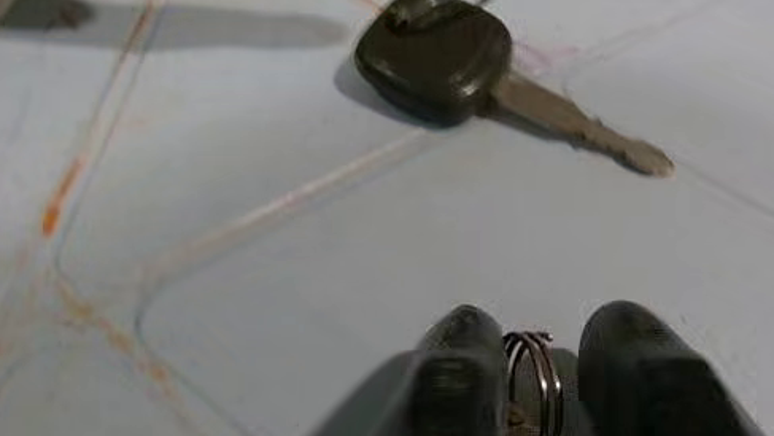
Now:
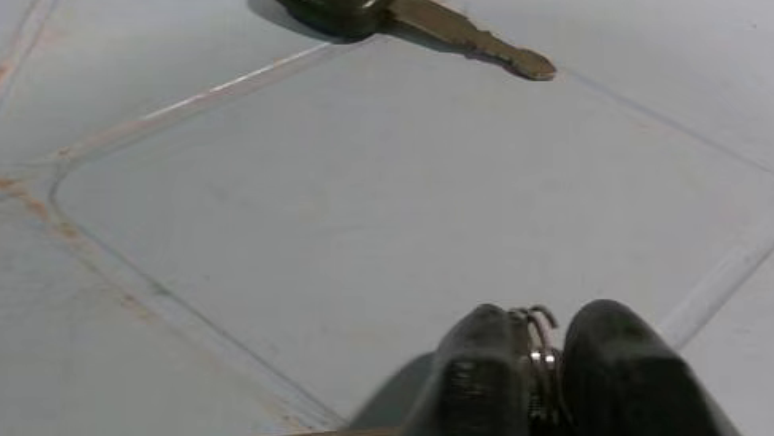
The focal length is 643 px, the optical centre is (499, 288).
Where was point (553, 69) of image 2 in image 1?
[670, 163]
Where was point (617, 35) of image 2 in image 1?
[732, 120]
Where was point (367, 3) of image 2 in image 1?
[468, 90]
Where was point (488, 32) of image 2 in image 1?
[598, 120]
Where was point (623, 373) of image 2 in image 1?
on the gripper
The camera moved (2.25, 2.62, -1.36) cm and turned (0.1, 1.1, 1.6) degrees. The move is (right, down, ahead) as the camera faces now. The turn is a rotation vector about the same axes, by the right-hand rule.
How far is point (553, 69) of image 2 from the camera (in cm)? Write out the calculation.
In image 1: (670, 163)
Lens distortion: small
Without the rotation = (670, 163) rotated by (-0.1, -1.1, -1.6) degrees = (653, 160)
Disparity in x = 653 - 553 = 100 px
Pixels from centre = 653 - 499 = 154 px
Depth = (focal length * move right - pixels from centre * move ahead) / disparity = (643 * 2.25 - 154 * (-1.36)) / 100 = (1446.75 - (-209.44)) / 100 = 1656.19 / 100 = 16.6 cm
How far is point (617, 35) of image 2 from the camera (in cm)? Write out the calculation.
In image 1: (732, 120)
Lens distortion: small
Without the rotation = (732, 120) rotated by (-0.1, -1.1, -1.6) degrees = (713, 116)
Disparity in x = 713 - 617 = 96 px
Pixels from centre = 713 - 499 = 214 px
Depth = (focal length * move right - pixels from centre * move ahead) / disparity = (643 * 2.25 - 214 * (-1.36)) / 96 = (1446.75 - (-291.04)) / 96 = 1737.79 / 96 = 18.1 cm
